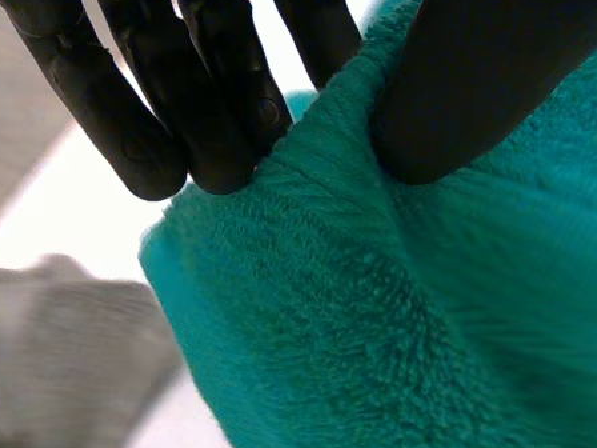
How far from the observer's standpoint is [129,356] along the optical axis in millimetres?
248

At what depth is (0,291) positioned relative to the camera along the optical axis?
24.2cm

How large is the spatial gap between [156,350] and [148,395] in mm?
25

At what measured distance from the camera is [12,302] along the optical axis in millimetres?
238

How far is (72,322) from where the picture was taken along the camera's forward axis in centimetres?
23.9

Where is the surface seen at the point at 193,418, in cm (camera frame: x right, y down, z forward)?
(-4.8, 9.0, 24.4)

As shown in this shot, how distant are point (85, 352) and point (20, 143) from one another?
1.181 feet

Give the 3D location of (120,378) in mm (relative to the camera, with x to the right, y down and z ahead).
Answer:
(-85, 73, 250)

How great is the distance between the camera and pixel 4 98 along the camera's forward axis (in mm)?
495

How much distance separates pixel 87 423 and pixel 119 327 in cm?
5.0

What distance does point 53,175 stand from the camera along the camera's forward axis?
0.494 meters

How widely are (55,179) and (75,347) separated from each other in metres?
0.293

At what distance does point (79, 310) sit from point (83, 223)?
0.186 meters

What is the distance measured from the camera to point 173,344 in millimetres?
254

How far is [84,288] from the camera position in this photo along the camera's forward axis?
242 mm

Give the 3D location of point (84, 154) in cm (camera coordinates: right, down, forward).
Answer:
(-20.0, -6.5, 47.8)

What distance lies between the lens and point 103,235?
0.381 meters

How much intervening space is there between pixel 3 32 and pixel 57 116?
94 mm
